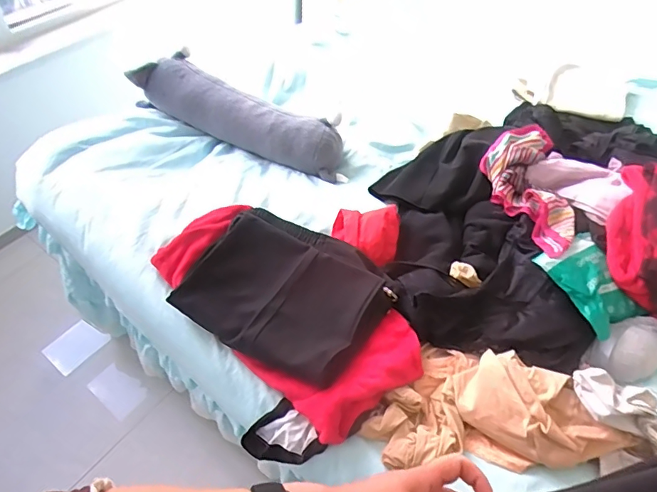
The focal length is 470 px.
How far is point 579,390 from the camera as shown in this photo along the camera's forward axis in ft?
2.521

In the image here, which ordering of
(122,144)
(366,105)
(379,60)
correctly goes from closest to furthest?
1. (122,144)
2. (366,105)
3. (379,60)

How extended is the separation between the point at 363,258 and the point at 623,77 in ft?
3.728

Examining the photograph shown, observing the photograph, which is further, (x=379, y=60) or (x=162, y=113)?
(x=379, y=60)

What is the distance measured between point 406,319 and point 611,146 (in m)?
0.666

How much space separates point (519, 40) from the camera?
5.206ft

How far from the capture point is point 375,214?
0.989 m

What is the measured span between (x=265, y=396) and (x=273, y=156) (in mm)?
591

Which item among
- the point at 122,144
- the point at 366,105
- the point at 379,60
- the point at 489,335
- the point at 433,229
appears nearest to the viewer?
the point at 489,335

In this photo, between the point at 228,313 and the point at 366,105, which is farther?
the point at 366,105

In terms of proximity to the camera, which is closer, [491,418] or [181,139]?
[491,418]

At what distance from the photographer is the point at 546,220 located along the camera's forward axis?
0.974 m

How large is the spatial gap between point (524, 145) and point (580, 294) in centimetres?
39.7

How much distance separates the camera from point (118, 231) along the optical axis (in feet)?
3.196

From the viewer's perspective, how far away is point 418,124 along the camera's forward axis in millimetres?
1308

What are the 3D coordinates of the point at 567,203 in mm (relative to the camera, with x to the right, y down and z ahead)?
(511, -90, 1014)

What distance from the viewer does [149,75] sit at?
1.251 m

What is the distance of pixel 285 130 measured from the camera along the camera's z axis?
1.113 metres

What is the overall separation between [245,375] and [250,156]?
588 mm

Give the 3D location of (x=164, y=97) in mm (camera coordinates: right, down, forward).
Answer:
(-445, -405, 1290)

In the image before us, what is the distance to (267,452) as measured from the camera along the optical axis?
780mm

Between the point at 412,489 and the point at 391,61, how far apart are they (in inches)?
54.70

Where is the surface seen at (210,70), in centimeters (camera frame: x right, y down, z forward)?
(-31.8, -47.4, 127.8)
